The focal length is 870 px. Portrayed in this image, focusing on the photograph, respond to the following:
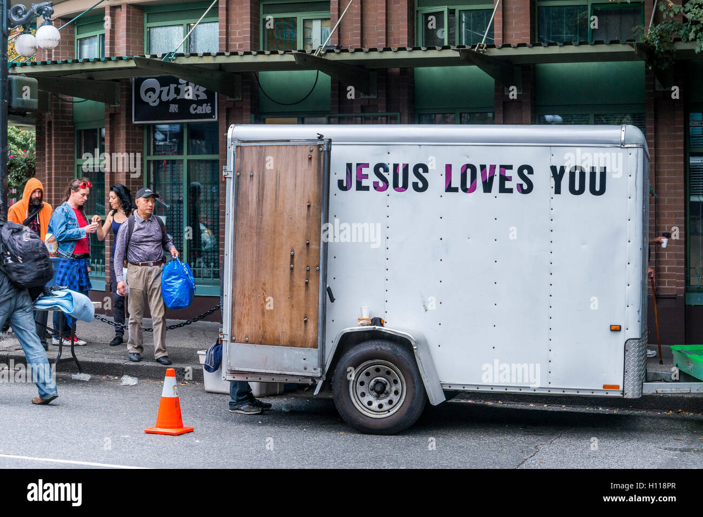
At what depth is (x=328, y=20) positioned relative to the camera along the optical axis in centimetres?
1356

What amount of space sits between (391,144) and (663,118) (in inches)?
234

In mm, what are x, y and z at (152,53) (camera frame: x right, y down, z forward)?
(-3366, -3480, 14727)

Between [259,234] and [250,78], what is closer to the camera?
[259,234]

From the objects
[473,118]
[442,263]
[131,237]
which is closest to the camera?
[442,263]

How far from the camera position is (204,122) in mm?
13930

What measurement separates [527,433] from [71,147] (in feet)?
35.0

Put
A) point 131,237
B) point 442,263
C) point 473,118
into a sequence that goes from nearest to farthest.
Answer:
1. point 442,263
2. point 131,237
3. point 473,118

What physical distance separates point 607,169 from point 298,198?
2.58 meters

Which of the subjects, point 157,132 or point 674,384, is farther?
point 157,132

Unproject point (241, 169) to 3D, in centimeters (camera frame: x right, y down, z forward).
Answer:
(-96, -78, 759)

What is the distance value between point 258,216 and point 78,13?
9.60 metres

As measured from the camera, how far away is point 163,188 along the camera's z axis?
1436 centimetres

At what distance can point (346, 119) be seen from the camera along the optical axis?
43.3 feet

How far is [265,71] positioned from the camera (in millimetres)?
13359

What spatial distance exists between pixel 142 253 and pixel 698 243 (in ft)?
24.7

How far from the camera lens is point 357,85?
1274 centimetres

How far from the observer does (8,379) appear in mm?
9898

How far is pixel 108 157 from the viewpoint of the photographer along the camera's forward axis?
14555 millimetres

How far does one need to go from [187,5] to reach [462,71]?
479cm

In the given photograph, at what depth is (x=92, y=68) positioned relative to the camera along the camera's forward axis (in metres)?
12.8

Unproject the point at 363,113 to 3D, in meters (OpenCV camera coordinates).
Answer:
(0.18, -2.18, 13.08)

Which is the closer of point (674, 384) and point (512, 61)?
point (674, 384)
